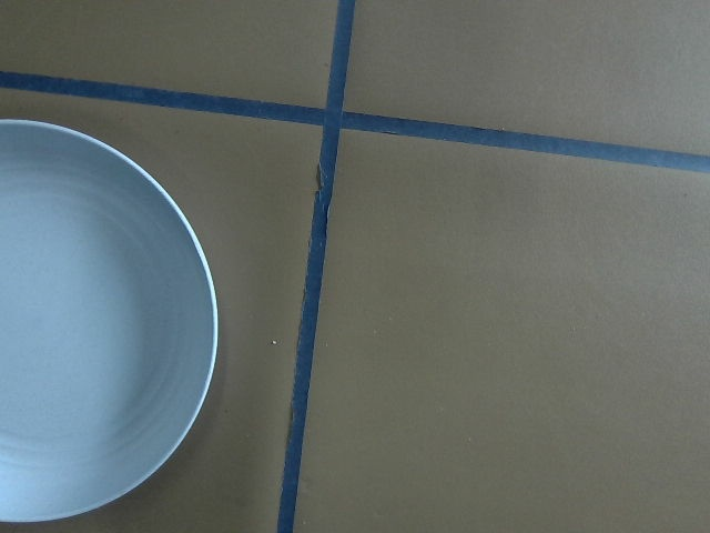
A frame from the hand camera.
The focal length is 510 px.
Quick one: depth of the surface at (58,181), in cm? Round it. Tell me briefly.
Relative to the camera, the surface at (58,181) sits at a depth of 30 cm.
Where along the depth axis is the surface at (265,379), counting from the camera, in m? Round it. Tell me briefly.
The distance from the camera to the surface at (265,379) is 0.32 m.
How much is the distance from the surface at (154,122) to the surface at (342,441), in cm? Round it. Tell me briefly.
The estimated distance from the surface at (342,441) to the surface at (154,122) is 23 cm.
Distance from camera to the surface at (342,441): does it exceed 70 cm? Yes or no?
No.
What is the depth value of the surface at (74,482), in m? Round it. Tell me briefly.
The surface at (74,482) lies at roughly 0.31 m from the camera.
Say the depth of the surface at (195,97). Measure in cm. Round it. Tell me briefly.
The range from the camera to the surface at (195,97) is 31 cm.
